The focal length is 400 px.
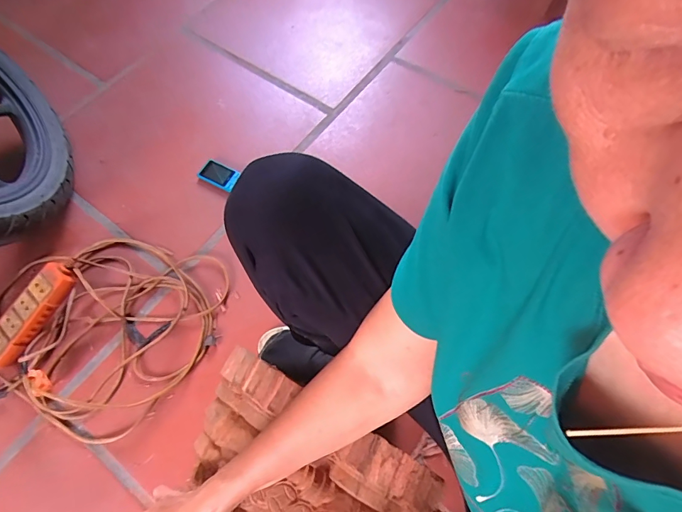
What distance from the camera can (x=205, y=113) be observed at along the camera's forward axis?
2.822ft

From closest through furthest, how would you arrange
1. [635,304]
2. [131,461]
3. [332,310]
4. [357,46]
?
[635,304]
[332,310]
[131,461]
[357,46]

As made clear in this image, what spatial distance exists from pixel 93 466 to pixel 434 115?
0.970 m

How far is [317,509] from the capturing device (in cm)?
42.3

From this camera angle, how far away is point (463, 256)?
253 mm

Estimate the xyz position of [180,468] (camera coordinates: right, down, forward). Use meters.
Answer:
(-0.252, 0.330, 0.593)

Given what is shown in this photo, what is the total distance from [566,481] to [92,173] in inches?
35.23

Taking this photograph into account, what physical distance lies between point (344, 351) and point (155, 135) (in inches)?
28.57

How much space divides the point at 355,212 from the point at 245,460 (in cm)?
26.5

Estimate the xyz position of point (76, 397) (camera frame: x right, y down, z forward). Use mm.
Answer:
(-451, 241, 628)

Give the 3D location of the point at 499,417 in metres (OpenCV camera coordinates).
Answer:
(0.111, 0.116, 0.299)

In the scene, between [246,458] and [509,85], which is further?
[246,458]

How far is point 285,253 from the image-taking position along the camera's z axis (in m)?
0.326

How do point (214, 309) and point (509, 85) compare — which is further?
point (214, 309)

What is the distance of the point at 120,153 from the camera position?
82.7 centimetres

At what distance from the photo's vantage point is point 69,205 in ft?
2.412

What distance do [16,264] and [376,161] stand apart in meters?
0.774

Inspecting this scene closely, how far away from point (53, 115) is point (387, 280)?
0.803 metres

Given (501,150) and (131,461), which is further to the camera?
(131,461)

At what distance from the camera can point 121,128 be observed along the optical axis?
32.94 inches

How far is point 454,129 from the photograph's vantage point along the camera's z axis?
97.1 cm

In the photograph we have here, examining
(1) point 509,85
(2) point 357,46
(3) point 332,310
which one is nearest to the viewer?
(1) point 509,85

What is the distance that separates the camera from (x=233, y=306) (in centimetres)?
70.6
